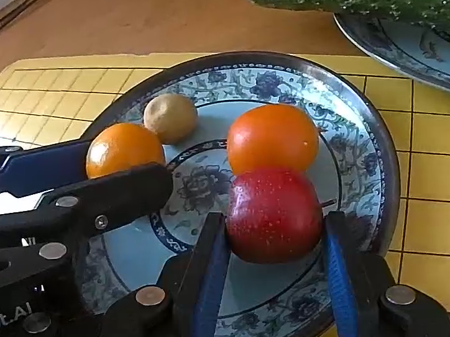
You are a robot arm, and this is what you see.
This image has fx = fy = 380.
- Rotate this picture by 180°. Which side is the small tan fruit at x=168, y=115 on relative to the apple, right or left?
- Right
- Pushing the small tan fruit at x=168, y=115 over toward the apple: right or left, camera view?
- Right
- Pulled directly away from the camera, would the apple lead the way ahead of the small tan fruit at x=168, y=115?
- No
